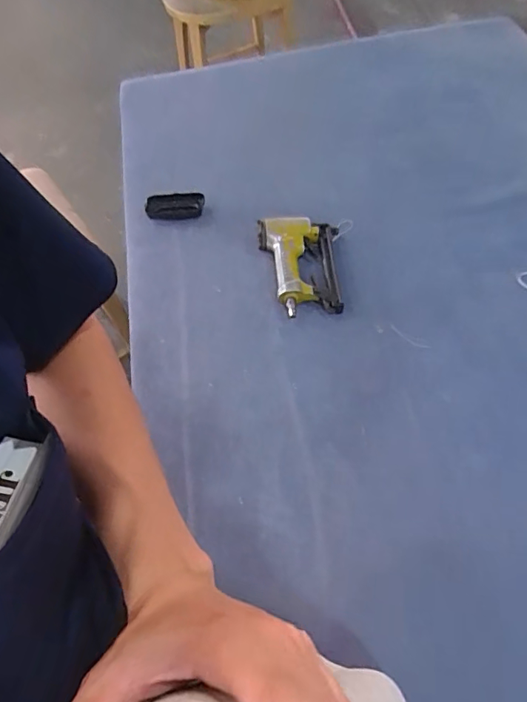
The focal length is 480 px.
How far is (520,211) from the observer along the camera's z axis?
2.980ft

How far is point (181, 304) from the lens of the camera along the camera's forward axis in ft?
2.568

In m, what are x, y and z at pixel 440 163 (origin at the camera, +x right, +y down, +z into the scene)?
(0.356, -0.376, 0.986)

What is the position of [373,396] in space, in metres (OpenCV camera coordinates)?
(0.154, 0.065, 0.671)

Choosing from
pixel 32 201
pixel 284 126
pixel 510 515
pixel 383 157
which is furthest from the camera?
pixel 284 126

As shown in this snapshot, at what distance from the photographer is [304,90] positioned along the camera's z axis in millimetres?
1101

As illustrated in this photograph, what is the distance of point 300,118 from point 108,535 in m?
1.058

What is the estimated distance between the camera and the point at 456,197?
3.047 ft

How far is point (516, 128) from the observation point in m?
1.038

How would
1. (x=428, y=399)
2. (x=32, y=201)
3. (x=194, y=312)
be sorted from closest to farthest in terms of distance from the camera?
(x=32, y=201)
(x=428, y=399)
(x=194, y=312)

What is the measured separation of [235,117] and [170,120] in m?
0.205

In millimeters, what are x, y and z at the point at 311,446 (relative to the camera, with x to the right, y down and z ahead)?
(64, 128, 635)

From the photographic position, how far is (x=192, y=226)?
908mm

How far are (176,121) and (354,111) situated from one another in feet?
1.706

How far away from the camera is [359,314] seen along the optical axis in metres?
0.764

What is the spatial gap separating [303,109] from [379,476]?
84.9cm

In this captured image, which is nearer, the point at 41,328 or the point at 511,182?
the point at 41,328

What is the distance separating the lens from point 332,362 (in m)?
0.713

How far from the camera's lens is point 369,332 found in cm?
73.7

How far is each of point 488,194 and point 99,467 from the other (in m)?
0.910

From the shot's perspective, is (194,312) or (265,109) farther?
(265,109)

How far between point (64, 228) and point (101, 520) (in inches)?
7.08

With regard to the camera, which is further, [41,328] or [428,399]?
[428,399]
